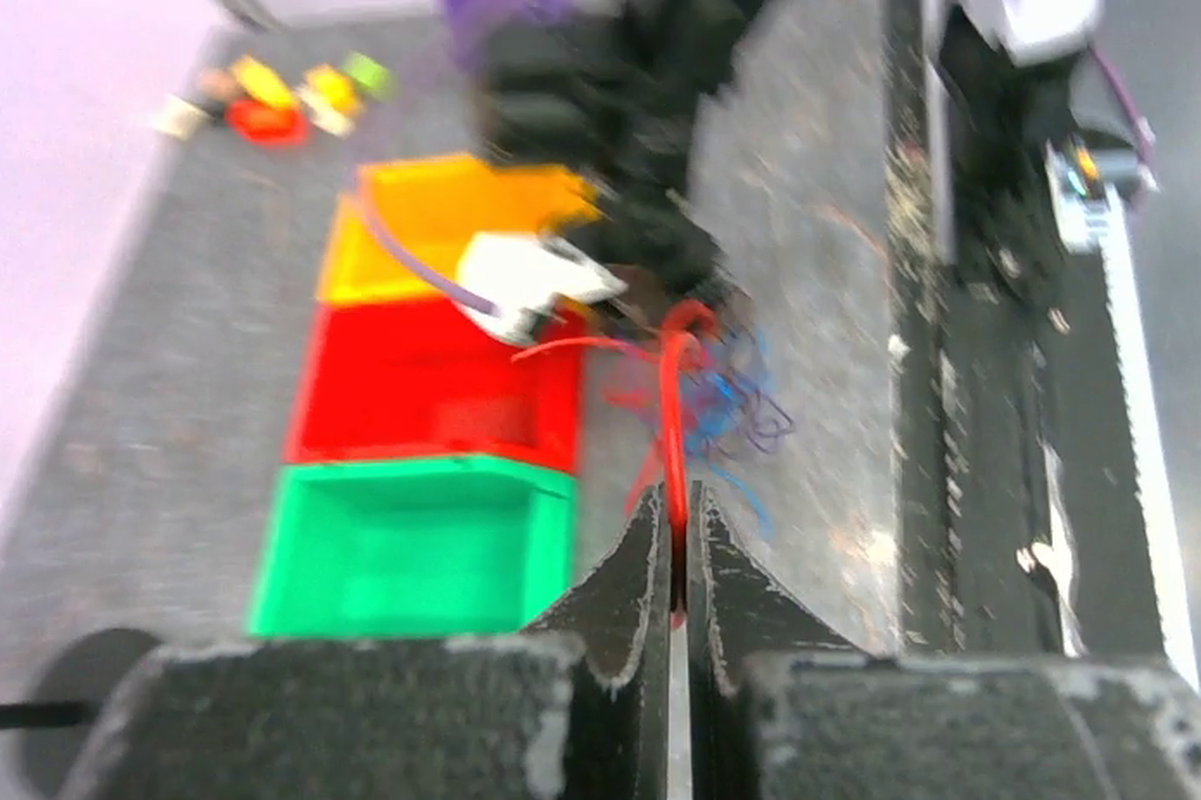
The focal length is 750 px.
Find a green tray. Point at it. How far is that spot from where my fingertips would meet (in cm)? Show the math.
Where the fingertips would meet: at (679, 506), depth ≈ 14.9 cm
Green tray: at (422, 546), depth ≈ 52.9 cm
Ahead = object depth - fingertip depth = 52.9 - 14.9 = 38.0 cm
Right of the fingertips ≈ -18.9 cm
Down from the fingertips ≈ 7.9 cm
Distance = √(ahead² + right² + down²) = √(38.0² + (-18.9)² + 7.9²) = 43.2 cm
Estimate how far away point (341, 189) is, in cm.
69.1
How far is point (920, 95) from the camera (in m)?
0.616
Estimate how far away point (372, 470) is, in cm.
46.9
